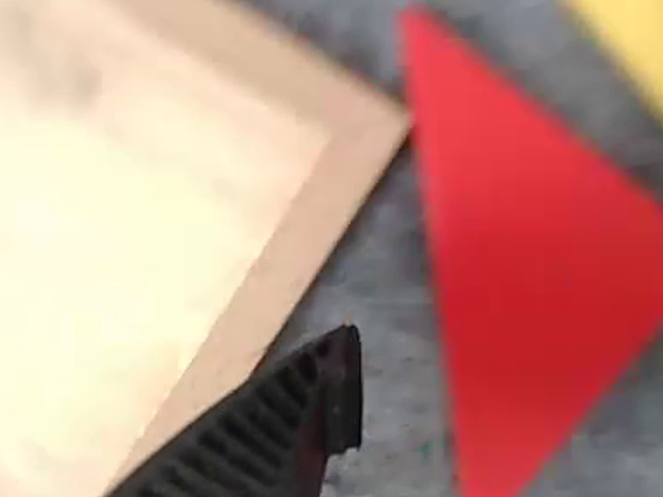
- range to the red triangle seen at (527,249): 13.4 cm
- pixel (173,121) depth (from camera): 14.3 cm
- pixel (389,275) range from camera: 14.6 cm
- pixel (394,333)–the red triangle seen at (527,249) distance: 3.1 cm
